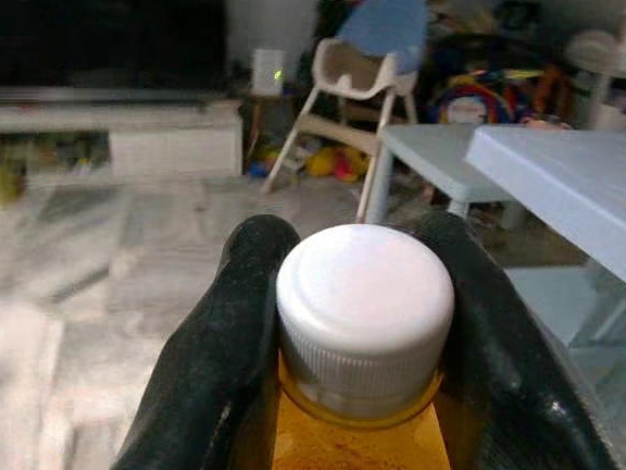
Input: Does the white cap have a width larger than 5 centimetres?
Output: Nope
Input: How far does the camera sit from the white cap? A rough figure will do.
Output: 6 centimetres
